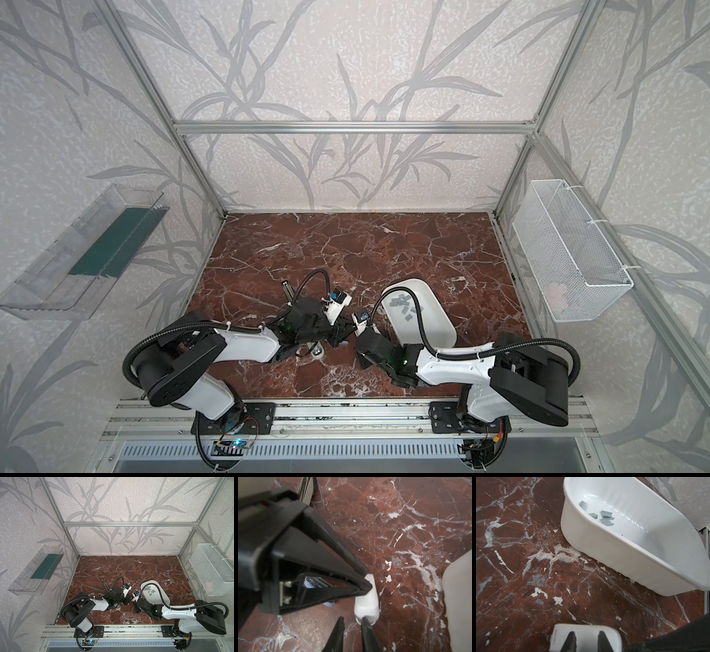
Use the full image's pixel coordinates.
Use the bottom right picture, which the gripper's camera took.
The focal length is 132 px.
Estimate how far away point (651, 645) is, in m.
0.09
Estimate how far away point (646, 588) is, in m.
0.22
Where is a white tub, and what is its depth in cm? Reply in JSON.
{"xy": [623, 560], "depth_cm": 16.9}
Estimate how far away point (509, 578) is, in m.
0.14
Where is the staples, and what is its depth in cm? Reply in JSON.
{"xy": [603, 517], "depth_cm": 24.5}
